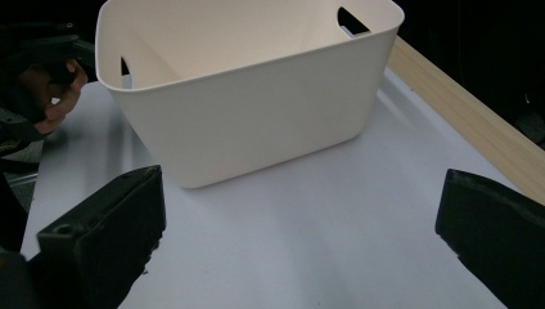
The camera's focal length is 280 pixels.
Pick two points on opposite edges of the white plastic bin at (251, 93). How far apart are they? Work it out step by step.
True size ≈ 23.5 cm
Opposite edges: (112, 93), (375, 93)
Size in the image = 375 − 112 = 263 px
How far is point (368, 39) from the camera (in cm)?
22.4
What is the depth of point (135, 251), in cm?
7.2
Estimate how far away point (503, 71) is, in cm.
111.2
